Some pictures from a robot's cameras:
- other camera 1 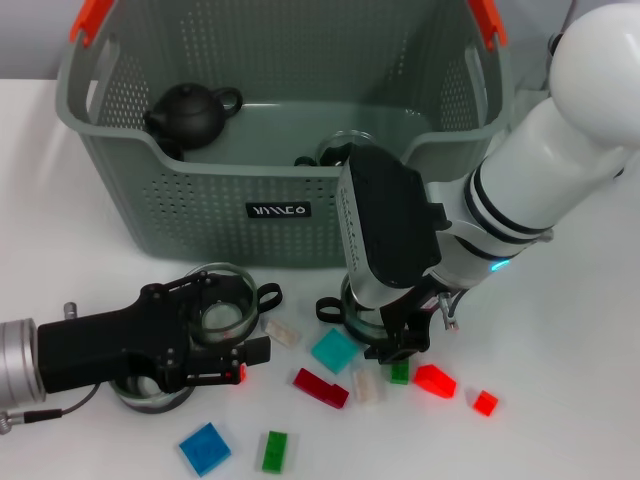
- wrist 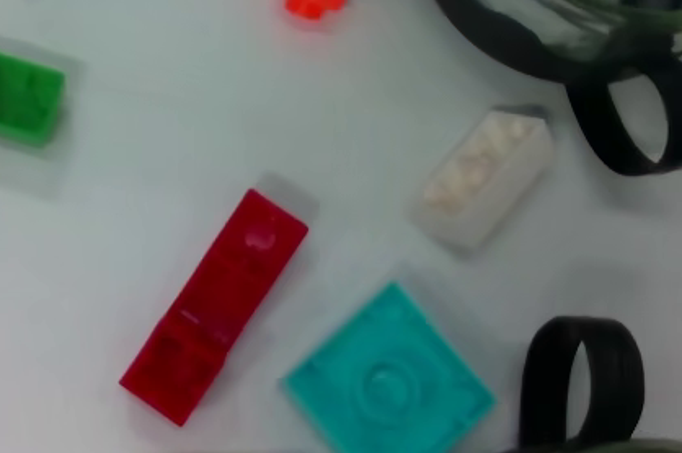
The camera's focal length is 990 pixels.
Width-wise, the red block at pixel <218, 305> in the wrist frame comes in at 1.5 cm.
